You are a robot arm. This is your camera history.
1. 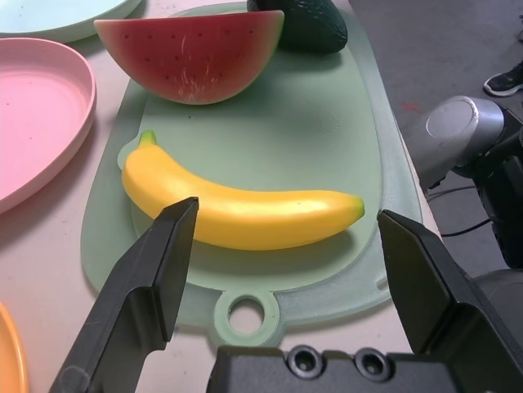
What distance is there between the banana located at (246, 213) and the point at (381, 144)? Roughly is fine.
Going straight from the banana located at (246, 213) to the point at (381, 144) covers 13 cm.

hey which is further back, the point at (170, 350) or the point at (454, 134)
Of the point at (170, 350) and the point at (454, 134), the one farther from the camera is the point at (454, 134).

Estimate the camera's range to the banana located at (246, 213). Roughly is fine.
Seen from the camera, the banana located at (246, 213) lies at a depth of 18 cm.

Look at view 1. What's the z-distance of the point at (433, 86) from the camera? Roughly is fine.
The point at (433, 86) sits 124 cm from the camera.

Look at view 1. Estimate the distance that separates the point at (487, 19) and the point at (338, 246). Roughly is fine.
Straight-line distance, the point at (487, 19) to the point at (338, 246): 177 cm.

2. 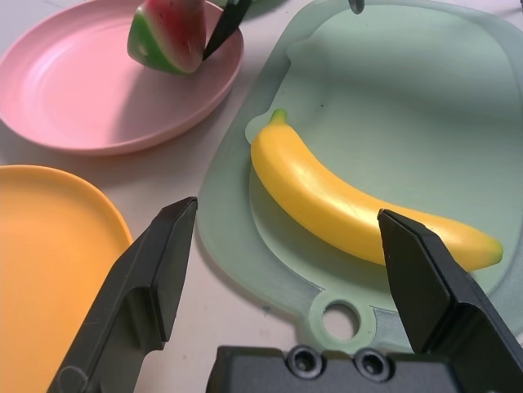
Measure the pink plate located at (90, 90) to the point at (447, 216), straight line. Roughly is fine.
Going straight from the pink plate located at (90, 90) to the point at (447, 216) covers 29 cm.

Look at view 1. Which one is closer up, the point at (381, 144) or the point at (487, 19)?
When the point at (381, 144) and the point at (487, 19) are compared by distance to the camera, the closer is the point at (381, 144).

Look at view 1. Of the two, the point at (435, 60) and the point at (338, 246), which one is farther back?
Comparing the point at (435, 60) with the point at (338, 246), the object at greater depth is the point at (435, 60).

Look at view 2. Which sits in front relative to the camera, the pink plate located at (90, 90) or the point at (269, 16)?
Weighing the pink plate located at (90, 90) against the point at (269, 16) for camera distance, the nearer is the pink plate located at (90, 90).

